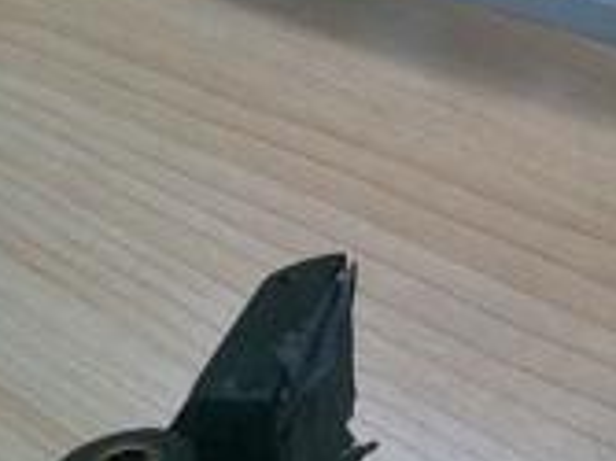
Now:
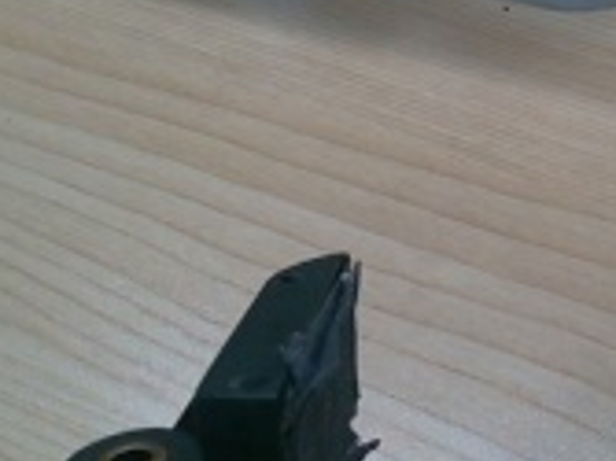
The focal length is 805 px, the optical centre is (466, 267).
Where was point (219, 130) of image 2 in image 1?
[365, 173]
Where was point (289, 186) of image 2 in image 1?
[435, 235]
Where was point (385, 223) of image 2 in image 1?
[532, 282]
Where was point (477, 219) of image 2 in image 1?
out of view
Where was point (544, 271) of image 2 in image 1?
out of view
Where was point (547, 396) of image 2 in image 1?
out of view
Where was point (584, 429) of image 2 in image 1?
out of view
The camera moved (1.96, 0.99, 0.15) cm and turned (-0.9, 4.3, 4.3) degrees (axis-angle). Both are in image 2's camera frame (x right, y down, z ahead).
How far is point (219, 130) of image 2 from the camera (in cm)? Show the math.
Same point in image 1: (365, 173)
Lens distortion: small
Without the rotation = (365, 173) rotated by (0.9, -4.3, -4.3) degrees = (295, 169)
Disparity in x = 295 - 219 = 76 px
Pixels from centre = 295 - 466 = -171 px
Depth = (focal length · move right - pixels from centre · move ahead) / disparity = (805 · 1.96 - (-171) · 0.15) / 76 = (1577.8 - (-25.65)) / 76 = 1603.45 / 76 = 21.1 cm
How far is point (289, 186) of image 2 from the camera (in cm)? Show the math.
Same point in image 1: (435, 235)
Lens distortion: small
Without the rotation = (435, 235) rotated by (0.9, -4.3, -4.3) degrees = (371, 227)
Disparity in x = 371 - 289 = 82 px
Pixels from centre = 371 - 466 = -95 px
Depth = (focal length · move right - pixels from centre · move ahead) / disparity = (805 · 1.96 - (-95) · 0.15) / 82 = (1577.8 - (-14.25)) / 82 = 1592.05 / 82 = 19.4 cm
